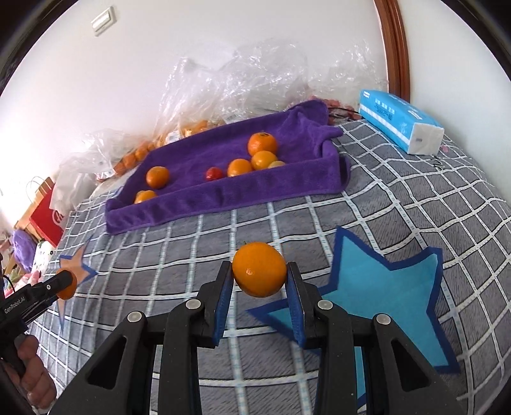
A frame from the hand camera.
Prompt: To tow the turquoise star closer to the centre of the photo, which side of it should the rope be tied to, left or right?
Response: Left.

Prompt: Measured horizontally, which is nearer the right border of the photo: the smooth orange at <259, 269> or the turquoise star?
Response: The turquoise star.

